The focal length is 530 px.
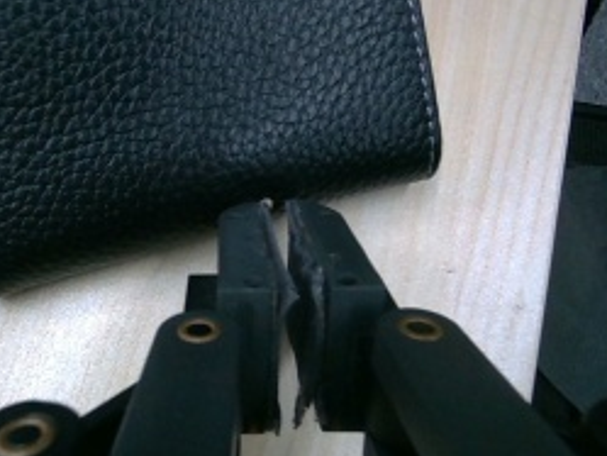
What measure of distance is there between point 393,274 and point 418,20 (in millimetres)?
54

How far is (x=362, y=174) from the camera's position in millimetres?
115

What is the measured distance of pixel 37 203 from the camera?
0.096 m

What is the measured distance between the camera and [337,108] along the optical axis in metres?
0.111

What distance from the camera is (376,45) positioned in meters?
0.101

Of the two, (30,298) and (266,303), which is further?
(30,298)

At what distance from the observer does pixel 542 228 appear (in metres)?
0.130

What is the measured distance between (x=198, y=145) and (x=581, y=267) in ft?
0.622

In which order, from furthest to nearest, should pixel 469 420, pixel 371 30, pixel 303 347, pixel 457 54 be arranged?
pixel 457 54 > pixel 371 30 > pixel 303 347 > pixel 469 420

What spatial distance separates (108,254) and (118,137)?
0.029 meters

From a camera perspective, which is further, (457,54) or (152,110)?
(457,54)

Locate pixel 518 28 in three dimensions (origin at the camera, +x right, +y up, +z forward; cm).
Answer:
(5.6, 5.3, 14.6)

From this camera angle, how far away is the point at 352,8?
0.109 metres

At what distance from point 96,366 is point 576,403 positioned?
18.0 cm

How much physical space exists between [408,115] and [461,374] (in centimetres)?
6.0

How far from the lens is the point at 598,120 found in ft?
1.024

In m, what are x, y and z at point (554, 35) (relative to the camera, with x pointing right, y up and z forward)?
(0.066, 0.051, 0.147)

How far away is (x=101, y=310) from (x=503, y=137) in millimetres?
104

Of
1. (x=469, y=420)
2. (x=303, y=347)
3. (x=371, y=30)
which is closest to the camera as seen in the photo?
(x=469, y=420)

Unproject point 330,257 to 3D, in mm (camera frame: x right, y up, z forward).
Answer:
(4, -4, 81)

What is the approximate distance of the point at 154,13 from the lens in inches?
3.92

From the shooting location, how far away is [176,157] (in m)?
0.093

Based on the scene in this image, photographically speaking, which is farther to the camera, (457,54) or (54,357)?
(457,54)
